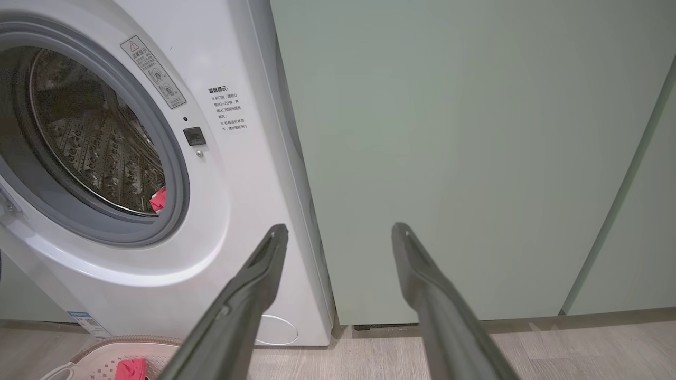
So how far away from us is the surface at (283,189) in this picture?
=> 36.0 cm from the camera.
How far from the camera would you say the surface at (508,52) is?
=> Close to 26.7 cm.
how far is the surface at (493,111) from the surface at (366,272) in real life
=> It comes to 30.4 cm.
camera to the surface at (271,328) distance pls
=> 55.0 cm.
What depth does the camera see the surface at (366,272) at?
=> Depth: 45.5 cm.
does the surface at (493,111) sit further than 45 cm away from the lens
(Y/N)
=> N
